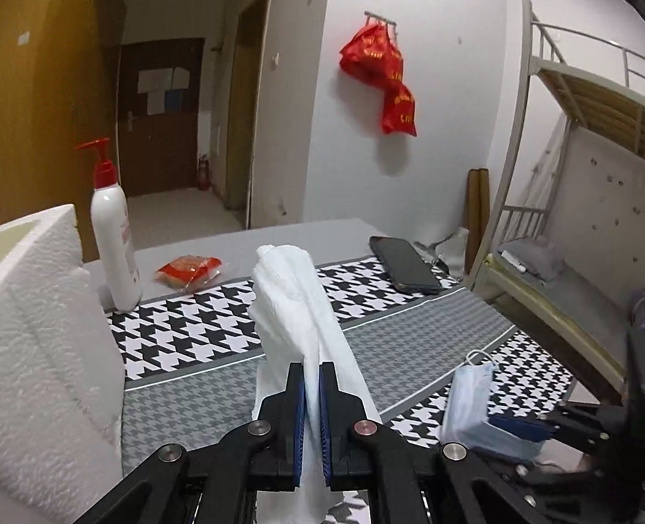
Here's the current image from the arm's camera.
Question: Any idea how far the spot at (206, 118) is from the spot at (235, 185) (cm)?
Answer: approx 136.5 centimeters

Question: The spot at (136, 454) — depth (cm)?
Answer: It's about 14.8 centimeters away.

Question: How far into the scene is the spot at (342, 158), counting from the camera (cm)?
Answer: That's 139.3 centimeters.

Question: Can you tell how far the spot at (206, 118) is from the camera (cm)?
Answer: About 315.6 centimeters.

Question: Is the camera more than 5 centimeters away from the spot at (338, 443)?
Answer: Yes.

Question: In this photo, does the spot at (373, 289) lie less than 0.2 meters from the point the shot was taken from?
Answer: No.

